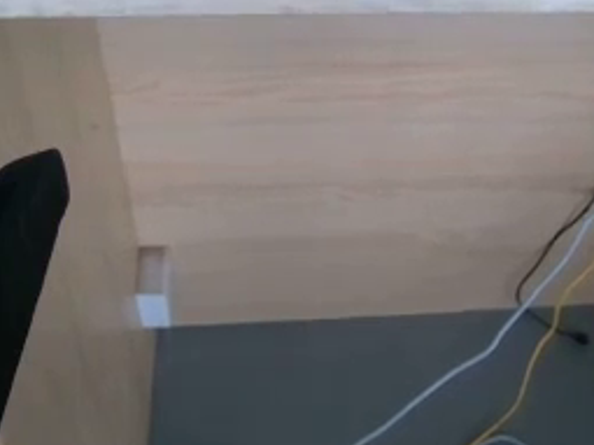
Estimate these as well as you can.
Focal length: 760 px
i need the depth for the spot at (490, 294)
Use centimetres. 121.0
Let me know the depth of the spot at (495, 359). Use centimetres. 118.4
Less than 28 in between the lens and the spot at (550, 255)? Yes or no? no
